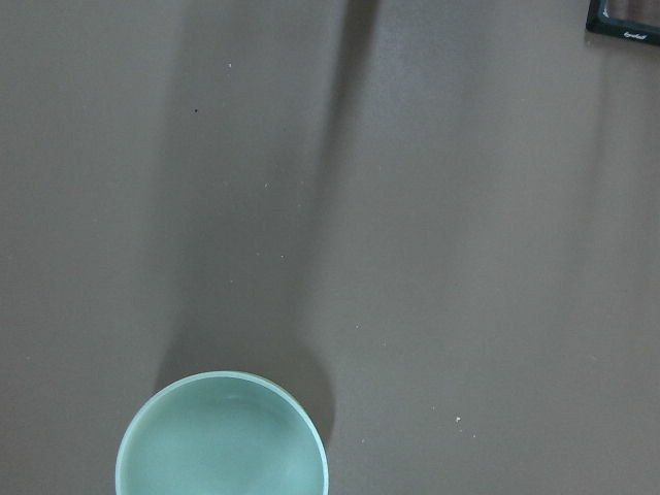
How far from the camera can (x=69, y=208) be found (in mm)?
366

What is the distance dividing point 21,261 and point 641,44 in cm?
50.7

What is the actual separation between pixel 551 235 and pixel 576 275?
36mm

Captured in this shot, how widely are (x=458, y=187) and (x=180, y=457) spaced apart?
29.0 cm

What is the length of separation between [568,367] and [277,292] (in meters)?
0.227

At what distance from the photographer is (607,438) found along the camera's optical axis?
35.7 centimetres

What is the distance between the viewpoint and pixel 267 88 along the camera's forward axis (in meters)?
0.369

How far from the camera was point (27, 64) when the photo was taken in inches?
14.60

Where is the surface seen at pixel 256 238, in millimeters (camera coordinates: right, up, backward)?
(-57, 6, -365)

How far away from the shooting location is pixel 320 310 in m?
0.363

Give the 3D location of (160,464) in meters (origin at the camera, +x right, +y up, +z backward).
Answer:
(-0.122, -0.156, -0.340)

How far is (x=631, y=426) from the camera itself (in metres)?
0.357

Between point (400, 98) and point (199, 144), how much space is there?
0.522ft

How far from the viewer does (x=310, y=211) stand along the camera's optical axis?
0.365 m

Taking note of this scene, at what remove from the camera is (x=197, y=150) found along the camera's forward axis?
1.206 feet

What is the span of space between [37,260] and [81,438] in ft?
0.460

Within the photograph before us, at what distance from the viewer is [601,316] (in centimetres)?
36.0

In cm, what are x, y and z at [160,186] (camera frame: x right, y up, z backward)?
(-13.1, 4.6, -36.7)
